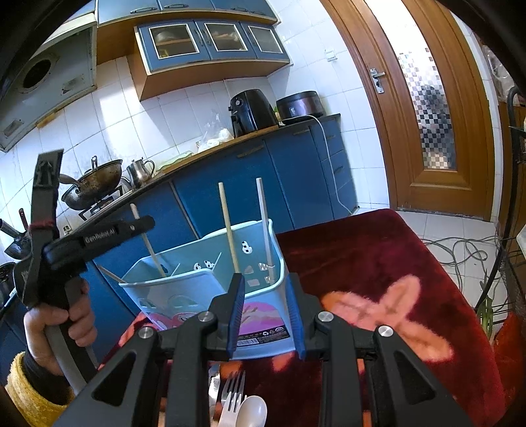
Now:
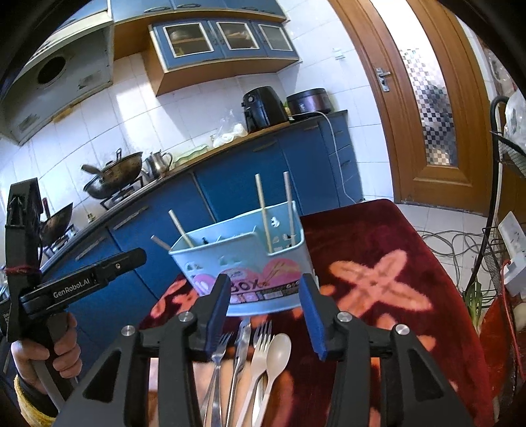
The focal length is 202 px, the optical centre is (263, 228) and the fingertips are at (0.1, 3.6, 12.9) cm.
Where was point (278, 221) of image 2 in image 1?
[250, 246]
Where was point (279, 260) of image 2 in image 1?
[249, 304]
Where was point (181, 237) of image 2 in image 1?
[135, 265]
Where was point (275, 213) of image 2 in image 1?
[246, 235]
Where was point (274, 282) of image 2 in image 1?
[244, 329]
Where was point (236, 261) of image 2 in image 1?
[192, 303]
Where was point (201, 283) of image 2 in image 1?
[158, 322]
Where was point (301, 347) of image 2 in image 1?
[279, 413]
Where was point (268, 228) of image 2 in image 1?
[237, 256]
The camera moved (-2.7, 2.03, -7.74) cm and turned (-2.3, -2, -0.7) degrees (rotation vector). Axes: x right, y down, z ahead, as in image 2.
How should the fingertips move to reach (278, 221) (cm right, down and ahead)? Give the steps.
Match in image 1: (250, 246)
Lens distortion: small
Without the rotation = (250, 246) rotated by (2.3, 2, 0.7) degrees = (257, 238)
Parallax in x = 257 - 278 = -21 px
Pixels from centre = 257 - 263 = -6 px
Depth = (focal length * move right - pixels from centre * move ahead) / parallax = (202 * (-2.7) - (-6) * (-7.74)) / (-21) = (-545.4 - 46.44) / (-21) = -591.84 / (-21) = 28.2 cm
Right of the camera = (x - centre x) * depth / focal length = (278 - 263) * 28.2 / 202 = 2.1 cm
Down from the camera = (y - centre y) * depth / focal length = (221 - 228) * 28.2 / 202 = -1.0 cm
From the fingertips = (right, down, depth) - fingertips = (2.1, -1.0, 28.2) - (0.1, 3.6, 12.9) = (2.0, -4.6, 15.3) cm
Is that point where the fingertips would close? no
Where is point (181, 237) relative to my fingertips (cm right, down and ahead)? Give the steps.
Match in image 1: (135, 265)
Lens distortion: too large to triangulate
Estimated depth ~ 31.5 cm
Right of the camera ~ -13.5 cm
Down from the camera ~ 1.6 cm
From the fingertips = (right, down, depth) - fingertips = (-13.5, 1.6, 31.5) - (0.1, 3.6, 12.9) = (-13.6, -2.0, 18.6) cm
Is that point where the fingertips would close? no
